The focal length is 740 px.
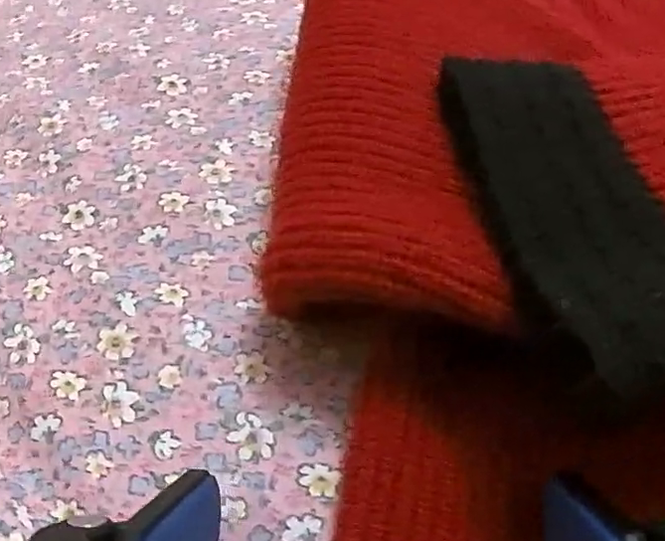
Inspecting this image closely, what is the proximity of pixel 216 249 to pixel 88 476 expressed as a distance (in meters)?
0.078

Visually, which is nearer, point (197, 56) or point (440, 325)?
point (440, 325)

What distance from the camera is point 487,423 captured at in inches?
6.59

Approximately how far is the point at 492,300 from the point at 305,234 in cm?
4.5

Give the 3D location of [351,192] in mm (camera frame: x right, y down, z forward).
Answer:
(4, -18, 170)

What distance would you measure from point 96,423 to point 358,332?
7.3 cm

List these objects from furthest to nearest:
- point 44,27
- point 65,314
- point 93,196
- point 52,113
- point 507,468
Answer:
point 44,27, point 52,113, point 93,196, point 65,314, point 507,468

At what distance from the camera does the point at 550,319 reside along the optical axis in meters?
0.138

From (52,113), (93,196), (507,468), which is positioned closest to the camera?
(507,468)

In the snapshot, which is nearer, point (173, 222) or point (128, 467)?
point (128, 467)

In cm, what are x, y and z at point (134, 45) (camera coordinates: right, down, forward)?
(-8.3, -9.4, 29.4)

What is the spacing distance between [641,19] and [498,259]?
19.9cm

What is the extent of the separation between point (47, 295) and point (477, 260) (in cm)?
12.6

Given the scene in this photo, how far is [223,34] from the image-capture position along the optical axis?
0.973 feet

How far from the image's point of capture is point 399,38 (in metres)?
0.196

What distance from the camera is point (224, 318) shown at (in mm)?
201

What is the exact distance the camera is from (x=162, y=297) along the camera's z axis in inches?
8.13

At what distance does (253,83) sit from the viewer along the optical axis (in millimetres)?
272

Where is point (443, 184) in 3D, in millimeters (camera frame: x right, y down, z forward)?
(25, -20, 169)

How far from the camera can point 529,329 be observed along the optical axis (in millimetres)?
145

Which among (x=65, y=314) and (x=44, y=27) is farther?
(x=44, y=27)

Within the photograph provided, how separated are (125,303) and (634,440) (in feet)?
0.460

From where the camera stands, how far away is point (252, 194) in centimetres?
23.3
